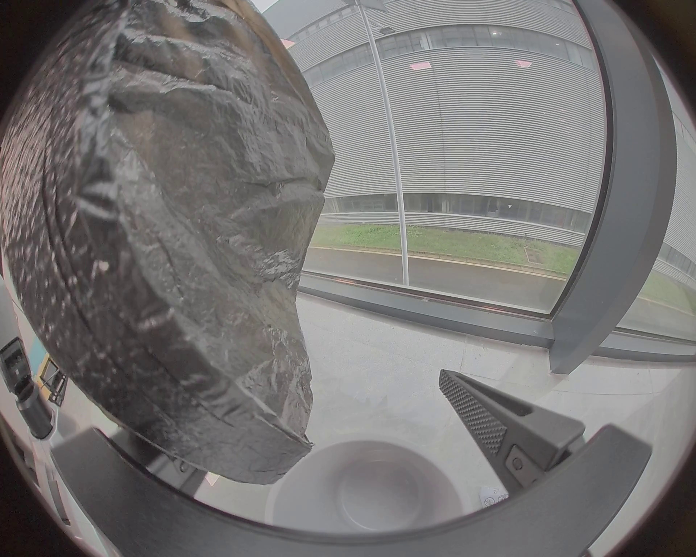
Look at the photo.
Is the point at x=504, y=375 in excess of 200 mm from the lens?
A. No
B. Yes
B
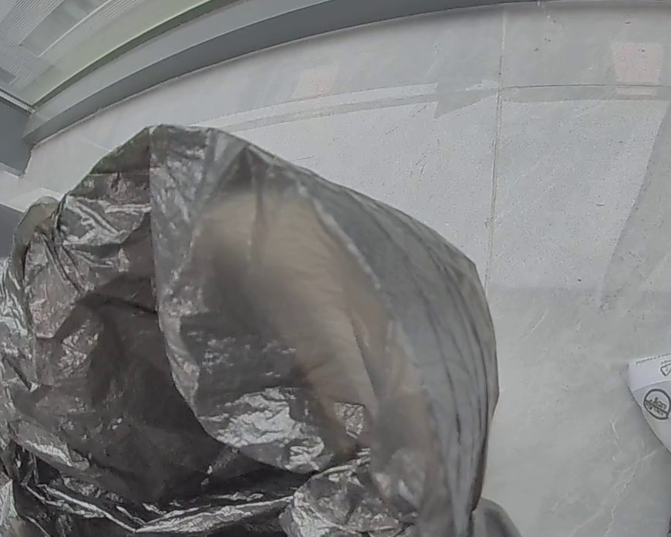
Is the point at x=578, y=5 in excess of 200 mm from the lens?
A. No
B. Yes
B
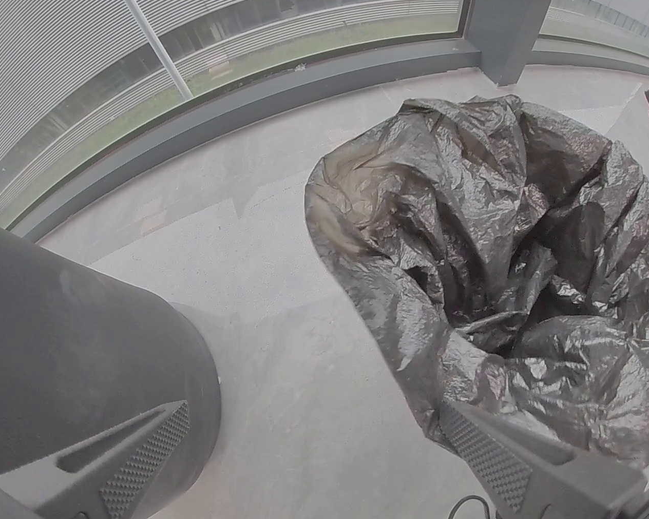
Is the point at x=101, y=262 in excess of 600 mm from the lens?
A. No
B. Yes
A
